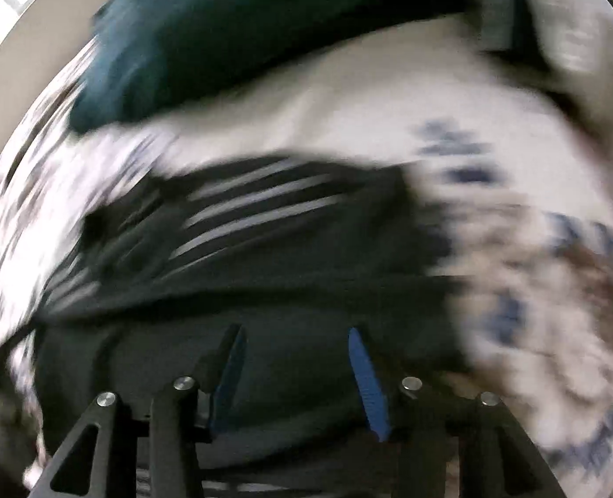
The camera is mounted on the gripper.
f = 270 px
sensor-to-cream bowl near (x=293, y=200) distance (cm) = Not in this picture.
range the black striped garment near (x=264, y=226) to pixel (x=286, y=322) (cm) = 7.8
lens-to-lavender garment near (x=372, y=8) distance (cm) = No lavender garment visible.
